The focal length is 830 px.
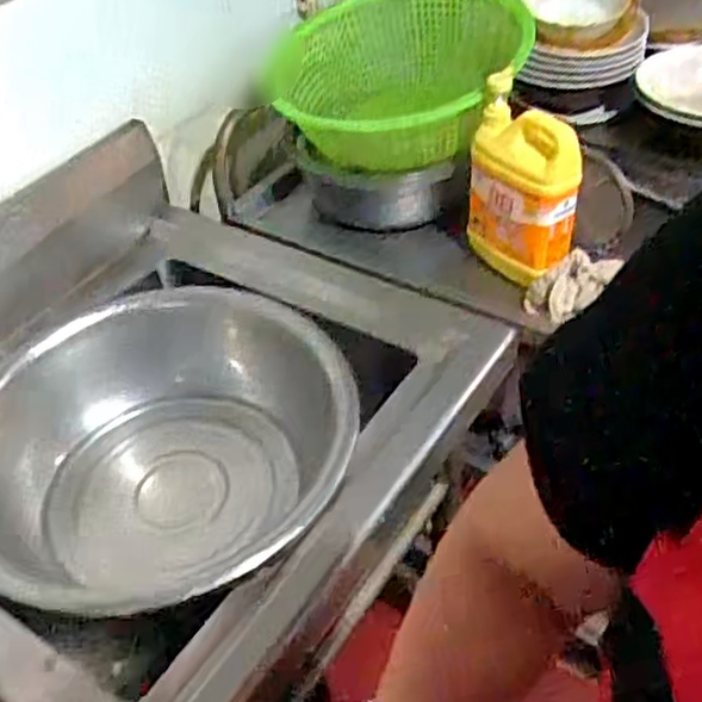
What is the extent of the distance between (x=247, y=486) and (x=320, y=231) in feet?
1.308

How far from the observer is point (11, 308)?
1.060 metres

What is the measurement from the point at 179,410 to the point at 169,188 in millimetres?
369

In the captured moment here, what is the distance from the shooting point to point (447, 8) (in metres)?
1.271

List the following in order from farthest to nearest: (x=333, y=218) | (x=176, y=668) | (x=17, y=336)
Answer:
(x=333, y=218) > (x=17, y=336) > (x=176, y=668)

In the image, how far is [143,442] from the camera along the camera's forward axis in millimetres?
1086

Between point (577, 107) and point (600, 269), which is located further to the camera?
point (577, 107)

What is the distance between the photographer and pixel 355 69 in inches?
49.06

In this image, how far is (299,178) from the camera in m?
1.280

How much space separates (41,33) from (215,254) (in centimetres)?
37.7

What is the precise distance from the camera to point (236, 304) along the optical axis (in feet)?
3.716

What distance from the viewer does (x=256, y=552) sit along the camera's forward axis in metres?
0.810

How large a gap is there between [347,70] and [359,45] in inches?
1.58

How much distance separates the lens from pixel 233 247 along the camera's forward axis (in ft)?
4.081

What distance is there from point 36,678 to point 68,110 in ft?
2.777

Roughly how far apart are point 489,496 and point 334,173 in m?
0.898

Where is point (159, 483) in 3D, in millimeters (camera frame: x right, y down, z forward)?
(-243, 167, 1044)

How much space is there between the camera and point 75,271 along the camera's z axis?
1131 millimetres

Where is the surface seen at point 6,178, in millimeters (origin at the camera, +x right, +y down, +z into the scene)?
(-524, -263, 1242)

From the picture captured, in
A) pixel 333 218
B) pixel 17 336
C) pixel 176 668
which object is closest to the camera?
pixel 176 668

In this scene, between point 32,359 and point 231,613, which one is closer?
point 231,613

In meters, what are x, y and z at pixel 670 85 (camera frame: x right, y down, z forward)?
(0.510, -0.425, 1.327)
